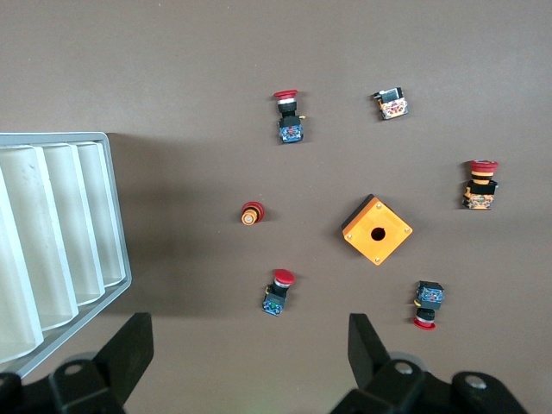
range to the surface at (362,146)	53.9 centimetres
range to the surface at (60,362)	70.3 centimetres
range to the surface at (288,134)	51.7 centimetres
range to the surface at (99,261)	55.0 centimetres
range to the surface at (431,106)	51.5 centimetres
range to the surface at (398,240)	50.6 centimetres
